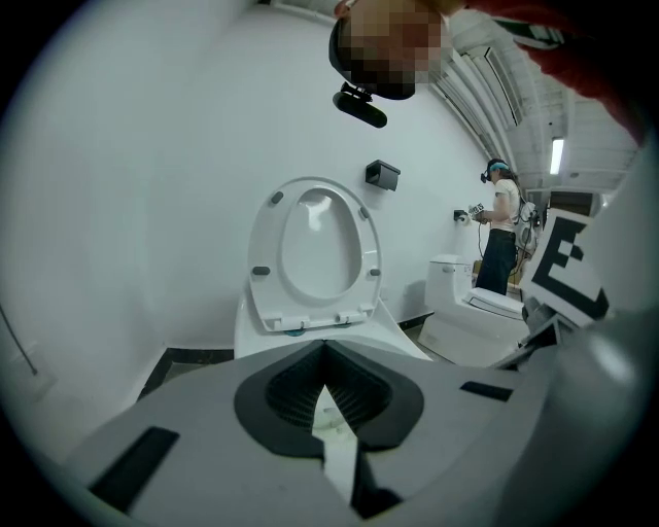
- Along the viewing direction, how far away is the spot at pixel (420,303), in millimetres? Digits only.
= 1159
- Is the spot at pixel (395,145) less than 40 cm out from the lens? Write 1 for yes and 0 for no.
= 0
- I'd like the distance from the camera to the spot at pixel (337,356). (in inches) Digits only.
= 3.6
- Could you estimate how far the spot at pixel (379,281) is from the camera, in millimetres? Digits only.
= 456
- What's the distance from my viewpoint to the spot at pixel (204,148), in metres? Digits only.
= 0.462
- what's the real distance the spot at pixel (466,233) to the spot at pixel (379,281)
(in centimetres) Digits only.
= 174.1
